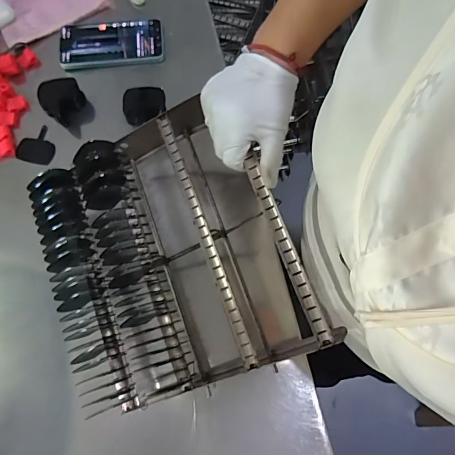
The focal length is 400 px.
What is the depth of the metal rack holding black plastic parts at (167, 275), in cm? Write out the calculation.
Edge pixels: (137, 128), (221, 381)
Physical span parallel to the image plane ≈ 30.2 cm
Span in pixels = √((221 − 137)² + (381 − 128)²) = 267 px
Distance = focal length × physical span / span in pixels = 400 × 30.2 / 267 = 45.2 cm
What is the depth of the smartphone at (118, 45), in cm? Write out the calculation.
Edge pixels: (59, 49), (163, 38)
Physical span parallel to the image plane ≈ 16.4 cm
Span in pixels = √((163 − 59)² + (49 − 38)²) = 105 px
Distance = focal length × physical span / span in pixels = 400 × 16.4 / 105 = 62.5 cm
